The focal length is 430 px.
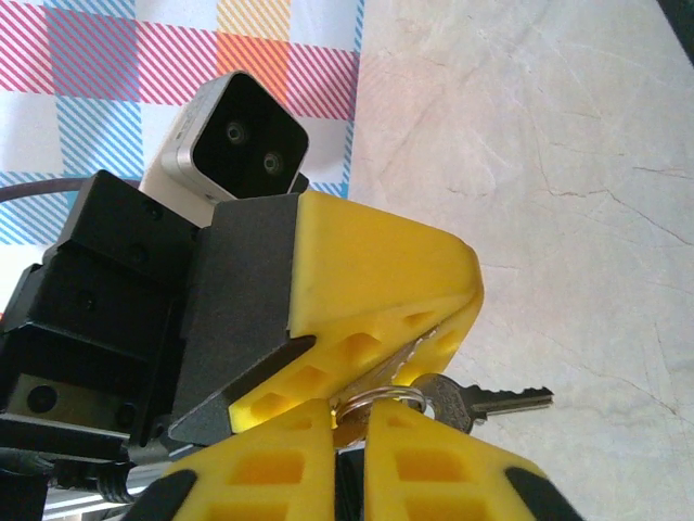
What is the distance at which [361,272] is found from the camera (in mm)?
83

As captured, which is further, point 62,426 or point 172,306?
point 172,306

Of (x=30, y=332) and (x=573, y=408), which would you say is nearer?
(x=30, y=332)

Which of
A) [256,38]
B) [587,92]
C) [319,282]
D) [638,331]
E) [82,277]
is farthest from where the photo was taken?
[256,38]

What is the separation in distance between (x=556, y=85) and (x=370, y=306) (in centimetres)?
22.0

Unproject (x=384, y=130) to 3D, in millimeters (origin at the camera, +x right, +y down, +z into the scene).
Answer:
(45, -138, 447)

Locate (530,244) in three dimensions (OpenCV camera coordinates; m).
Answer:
(0.114, -0.010, 0.256)

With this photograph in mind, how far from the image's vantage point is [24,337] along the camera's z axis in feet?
0.312

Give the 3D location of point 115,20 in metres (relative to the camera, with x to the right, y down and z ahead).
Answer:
(-0.252, -0.269, 0.469)

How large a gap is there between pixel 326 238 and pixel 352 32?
0.553 metres

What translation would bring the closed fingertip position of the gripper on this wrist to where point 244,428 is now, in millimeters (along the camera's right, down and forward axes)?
(-23, 2, 1)

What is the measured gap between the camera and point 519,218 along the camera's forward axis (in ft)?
0.868

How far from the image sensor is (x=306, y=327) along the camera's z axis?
7.6cm

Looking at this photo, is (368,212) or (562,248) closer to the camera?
(368,212)

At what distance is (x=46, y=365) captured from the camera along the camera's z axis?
96 mm

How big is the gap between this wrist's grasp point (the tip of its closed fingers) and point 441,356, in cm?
2.6

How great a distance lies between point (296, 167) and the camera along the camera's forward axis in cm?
17.1

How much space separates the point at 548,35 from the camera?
0.239m

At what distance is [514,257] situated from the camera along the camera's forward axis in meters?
0.270

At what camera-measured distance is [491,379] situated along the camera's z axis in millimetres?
294

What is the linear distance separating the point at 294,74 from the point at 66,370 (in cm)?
52.2

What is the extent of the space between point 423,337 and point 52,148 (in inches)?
21.73

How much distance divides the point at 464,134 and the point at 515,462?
288 mm

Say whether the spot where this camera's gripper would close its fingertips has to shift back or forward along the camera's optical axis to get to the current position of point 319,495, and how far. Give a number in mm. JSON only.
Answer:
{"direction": "back", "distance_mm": 36}

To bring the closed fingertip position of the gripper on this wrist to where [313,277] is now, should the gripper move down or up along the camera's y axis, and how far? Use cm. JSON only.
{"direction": "up", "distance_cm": 3.2}

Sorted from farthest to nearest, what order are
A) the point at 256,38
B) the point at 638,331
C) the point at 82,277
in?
the point at 256,38 > the point at 638,331 > the point at 82,277

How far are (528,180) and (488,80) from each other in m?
0.081
